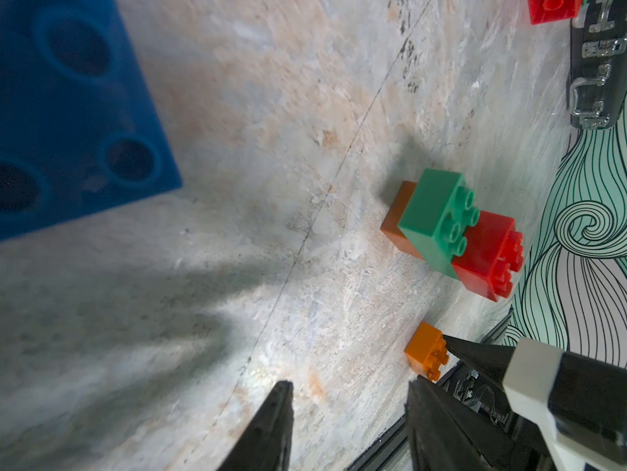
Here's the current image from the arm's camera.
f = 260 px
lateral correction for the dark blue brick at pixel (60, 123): left
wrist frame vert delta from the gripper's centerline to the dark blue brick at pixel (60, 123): 0.085 m up
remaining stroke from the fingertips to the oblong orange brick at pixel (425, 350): 0.095 m
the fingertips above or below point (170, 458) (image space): above
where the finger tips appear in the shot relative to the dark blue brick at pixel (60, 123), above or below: below
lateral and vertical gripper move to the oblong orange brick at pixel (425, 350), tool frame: 0.064 m to the right, 0.088 m down
